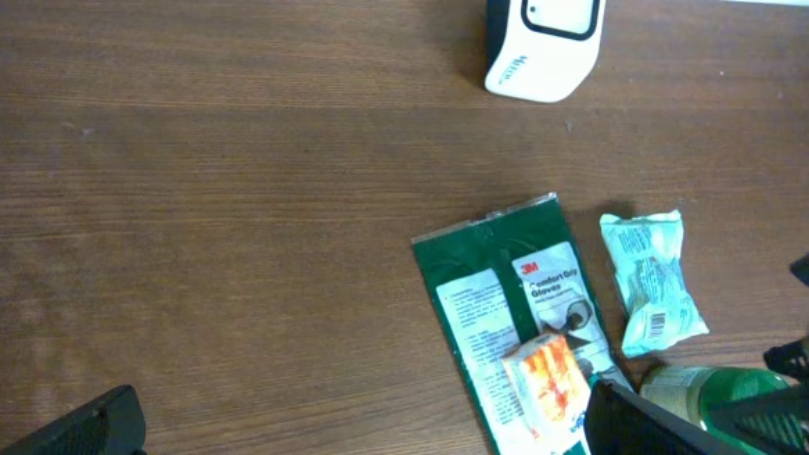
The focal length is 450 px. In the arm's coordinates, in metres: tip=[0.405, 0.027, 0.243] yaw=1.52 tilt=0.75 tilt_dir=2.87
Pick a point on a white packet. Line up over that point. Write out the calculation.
White packet: at (644, 237)
Going straight down, the gripper lands at: (299, 385)
Gap right in the picture: about 0.286 m
Gap up in the picture: about 0.122 m
Picture right, in the arm's axes = (cos(yaw), sin(yaw)) = (cos(1.52), sin(1.52)) = (0.051, 0.999)
Picture up, in the arm's axes = (-sin(yaw), cos(yaw)) = (-0.999, 0.051)
Move = gap right * picture right + gap up * picture up = 0.286 * (0.051, 0.999) + 0.122 * (-0.999, 0.051) = (-0.107, 0.292) m
New position = tip + move = (0.405, 0.027) + (-0.107, 0.292) = (0.298, 0.319) m
Length of the move = sqrt((-0.107)^2 + 0.292^2) = 0.311 m
Already lined up (within 0.02 m)? 0.311 >= 0.02, so no
